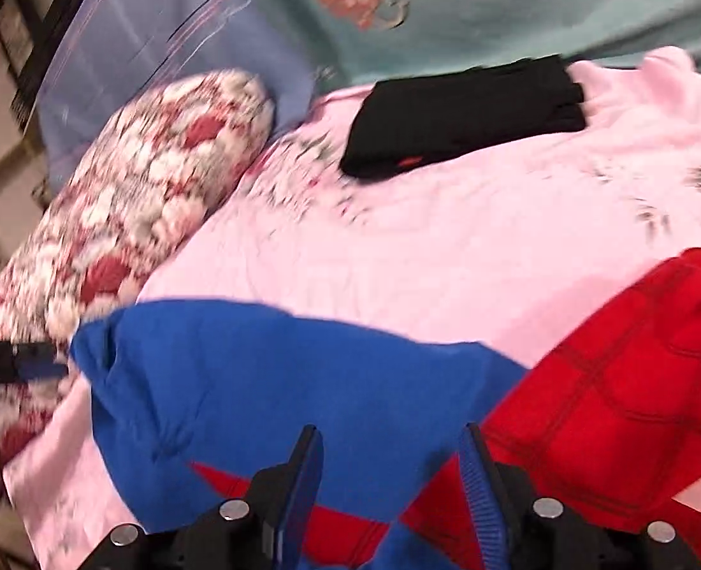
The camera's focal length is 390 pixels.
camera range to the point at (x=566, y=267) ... 9.3 in
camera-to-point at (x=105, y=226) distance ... 19.4 in
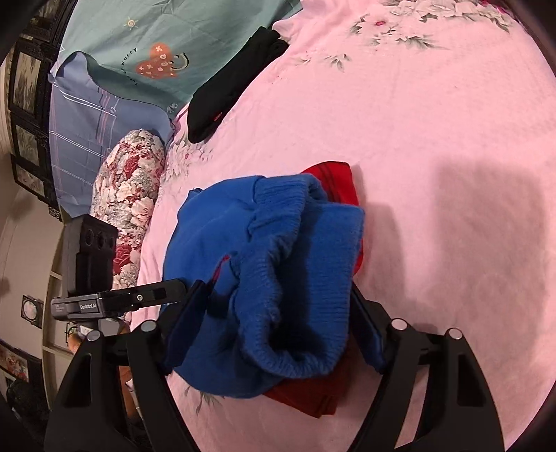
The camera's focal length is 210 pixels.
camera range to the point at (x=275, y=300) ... 3.1 in
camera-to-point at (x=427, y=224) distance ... 3.8 in
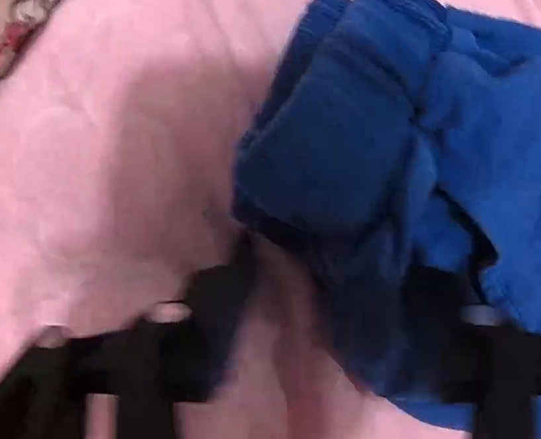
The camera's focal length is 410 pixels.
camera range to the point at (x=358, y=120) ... 4.1 in
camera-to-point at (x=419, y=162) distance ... 3.9 in
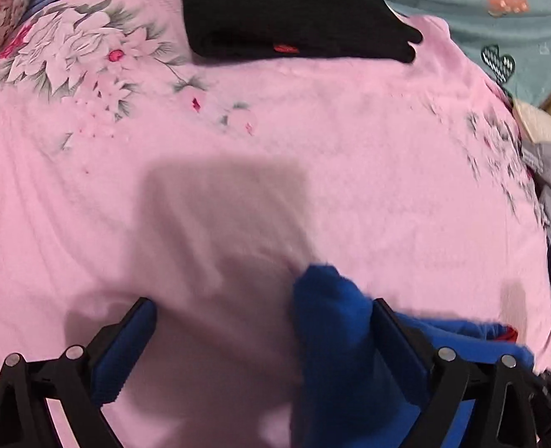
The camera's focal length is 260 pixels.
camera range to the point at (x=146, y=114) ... 5.5 in
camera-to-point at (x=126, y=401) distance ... 3.4 in
